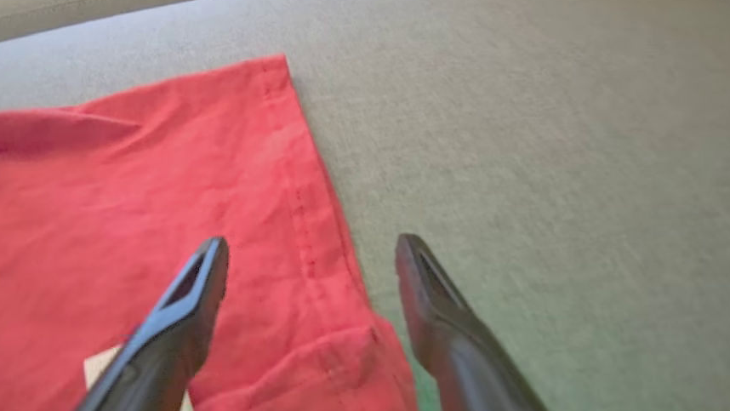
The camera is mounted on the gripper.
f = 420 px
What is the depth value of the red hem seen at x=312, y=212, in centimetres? It's 15.6 centimetres away.
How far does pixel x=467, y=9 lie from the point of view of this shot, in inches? Depth: 10.9 inches.
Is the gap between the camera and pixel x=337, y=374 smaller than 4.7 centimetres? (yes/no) No.
